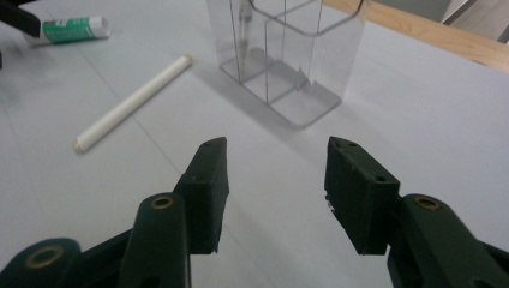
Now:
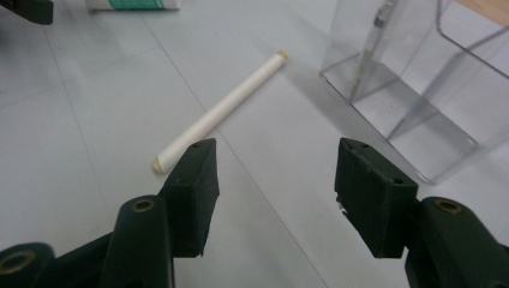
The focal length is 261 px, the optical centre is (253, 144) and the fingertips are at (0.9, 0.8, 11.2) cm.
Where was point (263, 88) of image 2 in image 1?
[172, 83]
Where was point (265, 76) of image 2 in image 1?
[174, 73]
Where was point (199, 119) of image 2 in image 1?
[114, 108]
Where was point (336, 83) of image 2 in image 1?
[232, 72]
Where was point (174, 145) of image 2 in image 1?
[92, 129]
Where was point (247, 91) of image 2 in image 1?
[157, 85]
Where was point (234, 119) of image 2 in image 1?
[148, 107]
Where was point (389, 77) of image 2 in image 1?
[271, 61]
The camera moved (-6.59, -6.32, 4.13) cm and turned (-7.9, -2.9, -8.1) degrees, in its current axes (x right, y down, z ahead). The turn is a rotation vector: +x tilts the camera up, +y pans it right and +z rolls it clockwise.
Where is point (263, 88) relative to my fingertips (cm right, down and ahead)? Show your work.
Match in image 1: (172, 83)
Lens distortion: small
Corrected for the turn = (172, 83) rotated by (7.9, 2.9, 8.1) degrees = (195, 34)
Shift in x = 195 - 263 = -68 px
Pixels from centre = 195 - 253 = -58 px
Depth = (focal length * move right - pixels from centre * move ahead) / shift = (261 * (-6.59) - (-58) * 4.13) / (-68) = (-1719.99 - (-239.54)) / (-68) = -1480.45 / (-68) = 21.8 cm
Right of the camera = (x - centre x) * depth / focal length = (263 - 253) * 21.8 / 261 = 0.8 cm
Down from the camera = (y - centre y) * depth / focal length = (88 - 144) * 21.8 / 261 = -4.7 cm
Offset = (right, down, depth) - fingertips = (0.8, -4.7, 21.8) - (0.9, 0.8, 11.2) = (-0.1, -5.5, 10.6) cm
Would closing now pinch that exact spot? no
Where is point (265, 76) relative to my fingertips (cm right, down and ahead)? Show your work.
Match in image 1: (174, 73)
Lens distortion: small
Corrected for the turn = (174, 73) rotated by (7.9, 2.9, 8.1) degrees = (198, 24)
Shift in x = 198 - 265 = -67 px
Pixels from centre = 198 - 253 = -55 px
Depth = (focal length * move right - pixels from centre * move ahead) / shift = (261 * (-6.59) - (-55) * 4.13) / (-67) = (-1719.99 - (-227.15)) / (-67) = -1492.84 / (-67) = 22.3 cm
Right of the camera = (x - centre x) * depth / focal length = (265 - 253) * 22.3 / 261 = 1.0 cm
Down from the camera = (y - centre y) * depth / focal length = (76 - 144) * 22.3 / 261 = -5.8 cm
Offset = (right, down, depth) - fingertips = (1.0, -5.8, 22.3) - (0.9, 0.8, 11.2) = (0.1, -6.6, 11.1) cm
Would closing now pinch that exact spot? no
